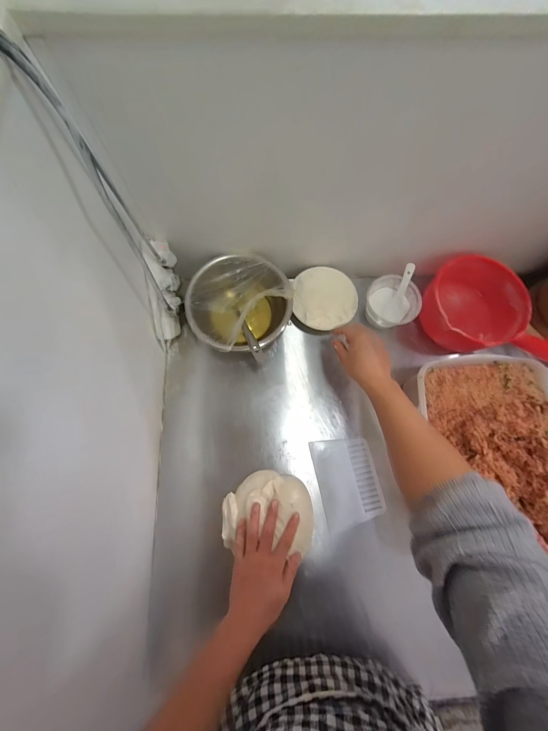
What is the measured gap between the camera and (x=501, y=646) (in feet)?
0.73

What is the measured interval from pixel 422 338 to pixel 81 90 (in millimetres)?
737

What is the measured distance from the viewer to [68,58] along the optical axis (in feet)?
0.97

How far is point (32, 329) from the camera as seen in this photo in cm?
30.7

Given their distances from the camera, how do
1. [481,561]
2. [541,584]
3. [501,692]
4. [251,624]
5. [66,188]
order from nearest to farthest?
1. [501,692]
2. [541,584]
3. [481,561]
4. [66,188]
5. [251,624]

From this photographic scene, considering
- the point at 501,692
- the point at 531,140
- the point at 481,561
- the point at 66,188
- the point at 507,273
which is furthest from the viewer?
the point at 507,273

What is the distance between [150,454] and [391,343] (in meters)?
0.59

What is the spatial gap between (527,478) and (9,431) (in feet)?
2.64

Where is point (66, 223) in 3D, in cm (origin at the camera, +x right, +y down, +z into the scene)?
(-24.8, -16.8, 33.5)

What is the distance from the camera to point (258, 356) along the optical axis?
1.777ft

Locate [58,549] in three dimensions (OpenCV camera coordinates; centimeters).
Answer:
(-25.6, 21.9, 33.4)

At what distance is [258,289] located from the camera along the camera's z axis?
631 millimetres

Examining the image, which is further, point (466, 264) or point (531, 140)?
point (466, 264)

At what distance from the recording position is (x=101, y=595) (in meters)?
0.38

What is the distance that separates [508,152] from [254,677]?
3.317 ft

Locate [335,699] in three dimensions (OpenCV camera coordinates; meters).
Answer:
(0.078, 0.422, 0.355)

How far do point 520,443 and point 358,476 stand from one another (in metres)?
0.32

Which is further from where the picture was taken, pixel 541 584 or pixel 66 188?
pixel 66 188

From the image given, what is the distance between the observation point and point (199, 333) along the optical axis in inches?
22.20

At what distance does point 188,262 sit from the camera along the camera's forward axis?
0.62 metres

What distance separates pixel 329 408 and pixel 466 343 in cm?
33.7

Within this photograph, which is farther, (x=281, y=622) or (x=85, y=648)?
(x=281, y=622)

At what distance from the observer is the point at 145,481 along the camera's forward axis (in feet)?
1.70
